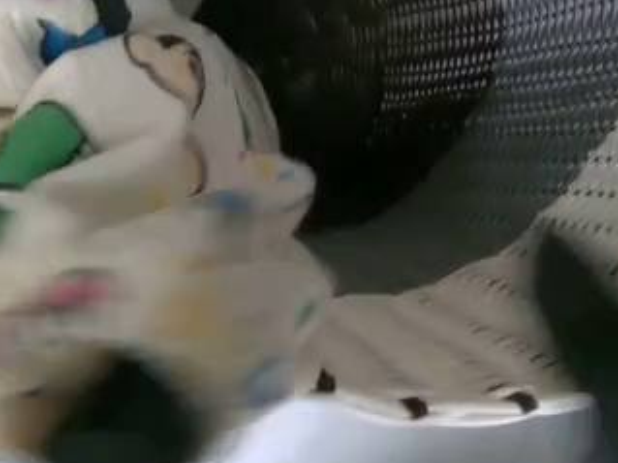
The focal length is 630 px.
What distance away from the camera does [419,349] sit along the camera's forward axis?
266mm

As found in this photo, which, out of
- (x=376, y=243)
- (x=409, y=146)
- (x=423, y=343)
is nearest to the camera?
(x=423, y=343)

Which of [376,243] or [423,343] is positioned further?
[376,243]

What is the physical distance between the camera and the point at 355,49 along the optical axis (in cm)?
64.1

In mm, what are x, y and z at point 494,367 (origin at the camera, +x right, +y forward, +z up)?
(76, 253, -56)

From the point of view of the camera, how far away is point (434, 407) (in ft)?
0.691

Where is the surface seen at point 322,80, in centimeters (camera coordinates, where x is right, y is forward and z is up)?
(1.4, 65.3, 15.6)

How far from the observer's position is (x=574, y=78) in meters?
0.482

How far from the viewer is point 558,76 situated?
497mm

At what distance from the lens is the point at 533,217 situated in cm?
39.6

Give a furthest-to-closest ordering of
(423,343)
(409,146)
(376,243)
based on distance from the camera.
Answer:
(409,146) → (376,243) → (423,343)

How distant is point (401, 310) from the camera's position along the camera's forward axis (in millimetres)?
319

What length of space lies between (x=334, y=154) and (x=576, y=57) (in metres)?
0.256

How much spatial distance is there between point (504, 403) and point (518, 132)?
1.050 feet

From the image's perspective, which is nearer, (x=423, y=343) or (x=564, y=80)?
(x=423, y=343)

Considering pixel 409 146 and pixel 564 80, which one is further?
pixel 409 146

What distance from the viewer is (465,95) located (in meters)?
0.569

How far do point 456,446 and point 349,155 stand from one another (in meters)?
0.457

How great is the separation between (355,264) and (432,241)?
58mm

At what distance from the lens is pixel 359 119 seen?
0.643m

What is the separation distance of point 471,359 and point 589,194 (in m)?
0.176

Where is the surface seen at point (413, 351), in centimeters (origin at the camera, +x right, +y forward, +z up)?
(4.4, 26.2, -5.1)

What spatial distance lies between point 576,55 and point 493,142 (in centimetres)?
9.3
